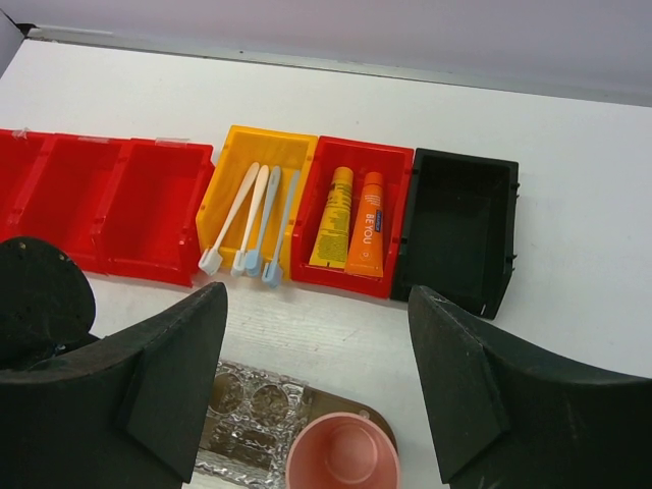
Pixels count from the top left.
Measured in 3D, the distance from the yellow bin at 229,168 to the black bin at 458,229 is 12.2 inches.
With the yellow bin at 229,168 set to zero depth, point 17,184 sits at 3.7 inches.
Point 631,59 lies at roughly 21.6 inches from the camera.
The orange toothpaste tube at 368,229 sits 19.4 inches from the camera.
